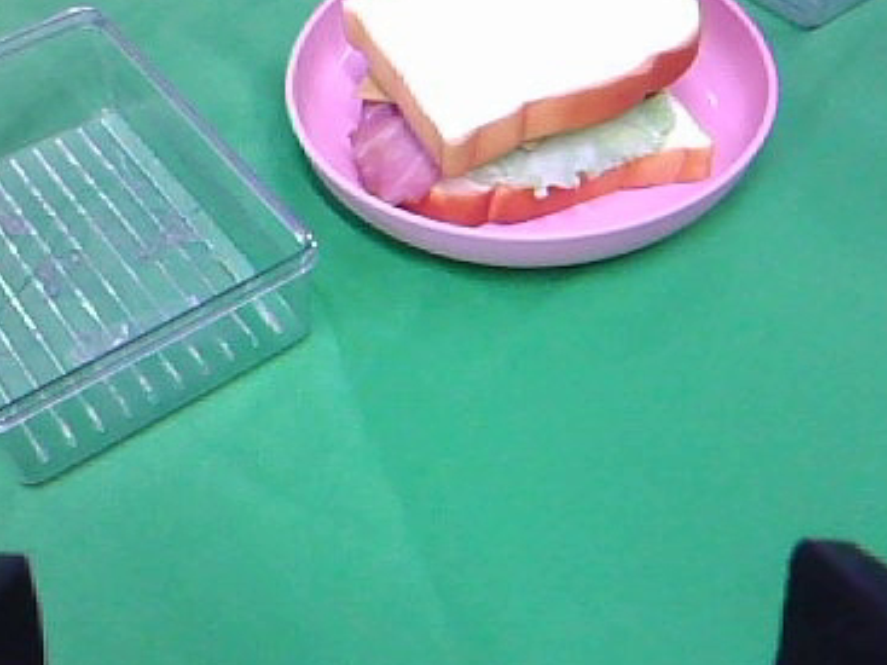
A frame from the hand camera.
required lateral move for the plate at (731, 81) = Right
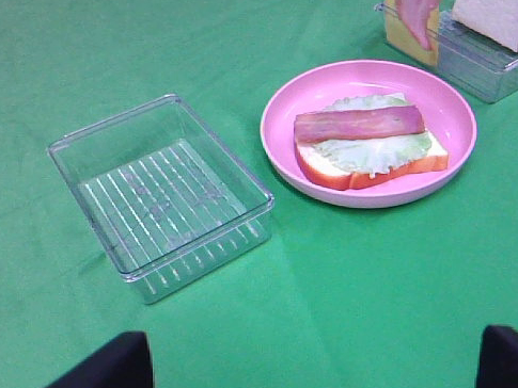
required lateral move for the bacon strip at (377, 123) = Right
